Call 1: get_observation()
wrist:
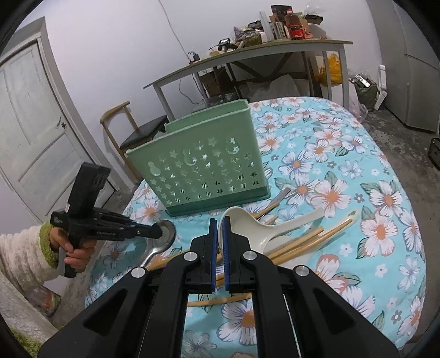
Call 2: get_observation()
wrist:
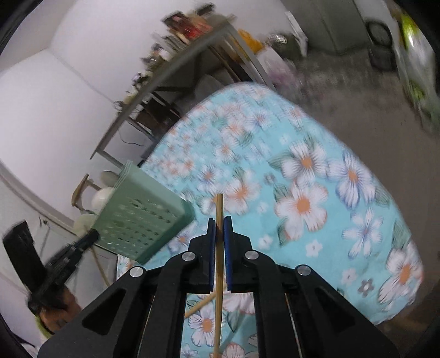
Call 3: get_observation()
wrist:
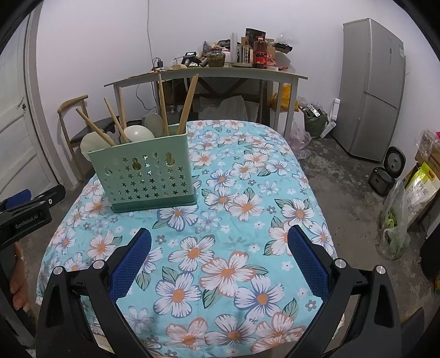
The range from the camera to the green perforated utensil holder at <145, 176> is 11 in.
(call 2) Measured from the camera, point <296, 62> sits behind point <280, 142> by 42 in.
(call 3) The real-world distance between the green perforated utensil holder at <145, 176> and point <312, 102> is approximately 87 in.
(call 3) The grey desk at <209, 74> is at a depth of 29 in.
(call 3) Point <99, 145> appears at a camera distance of 9 in.
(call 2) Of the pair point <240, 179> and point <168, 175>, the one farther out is point <168, 175>.
